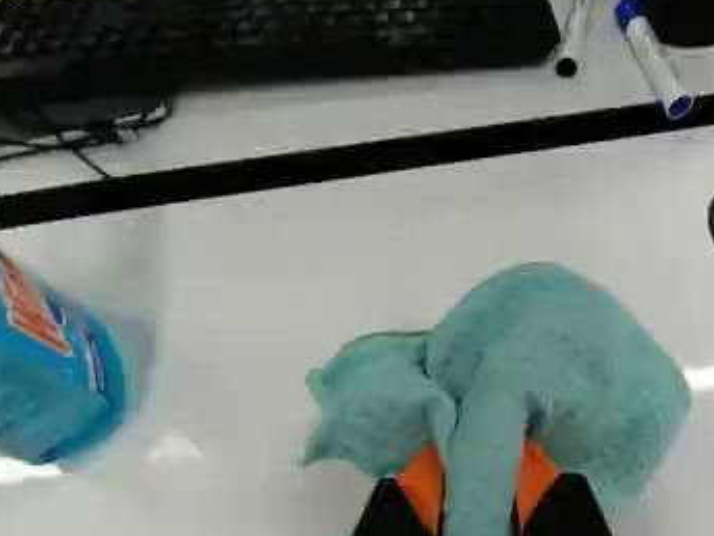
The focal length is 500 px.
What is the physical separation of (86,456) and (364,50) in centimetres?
31.6

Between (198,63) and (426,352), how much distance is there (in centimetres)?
32.5

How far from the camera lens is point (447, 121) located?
0.38m

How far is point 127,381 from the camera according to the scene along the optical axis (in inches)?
12.45

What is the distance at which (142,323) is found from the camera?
0.34 meters

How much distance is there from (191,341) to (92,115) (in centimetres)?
20.6

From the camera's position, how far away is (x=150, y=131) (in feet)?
1.42

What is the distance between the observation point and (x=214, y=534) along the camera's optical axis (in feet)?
0.82

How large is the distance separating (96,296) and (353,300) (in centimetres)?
16.4

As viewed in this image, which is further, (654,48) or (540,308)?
(654,48)

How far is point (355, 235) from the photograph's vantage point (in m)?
0.34

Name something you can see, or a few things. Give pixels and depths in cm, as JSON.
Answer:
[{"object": "black keyboard", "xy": [266, 28], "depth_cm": 42.7}, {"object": "green towel", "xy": [559, 360], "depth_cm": 15.5}]

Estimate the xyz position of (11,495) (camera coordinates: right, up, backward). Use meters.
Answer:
(-0.180, -0.121, -0.286)

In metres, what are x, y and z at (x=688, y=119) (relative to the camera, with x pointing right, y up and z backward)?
(0.240, 0.111, -0.350)

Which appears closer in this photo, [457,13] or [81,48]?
[457,13]

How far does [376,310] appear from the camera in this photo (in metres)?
0.31

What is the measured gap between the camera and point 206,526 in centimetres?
25.3

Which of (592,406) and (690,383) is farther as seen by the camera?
(690,383)
